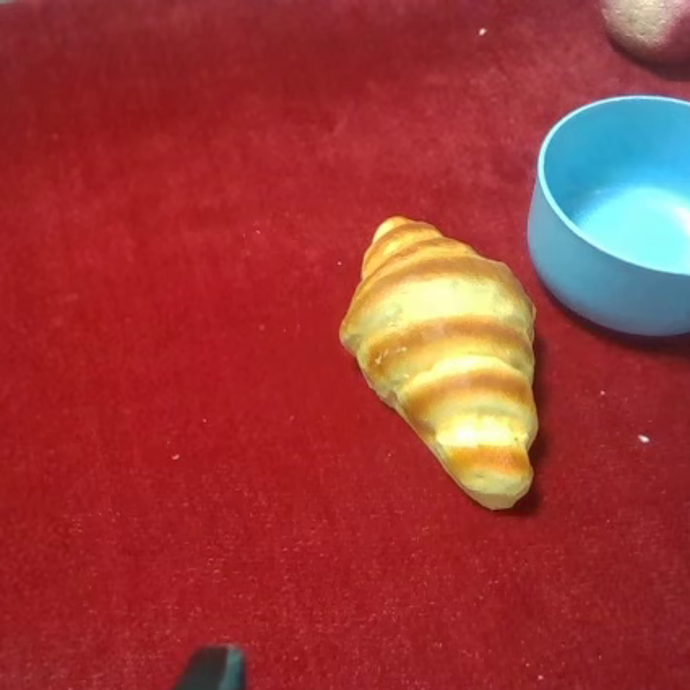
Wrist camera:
Not the length, the width: how wide is the croissant at (445,359) in inches? About 2.8 inches, judging by the image.
Which is at less depth: the croissant at (445,359) or the blue bowl at (661,213)? The croissant is nearer the lens.
longest dimension the croissant at (445,359)
[inches] It's 4.3 inches long.
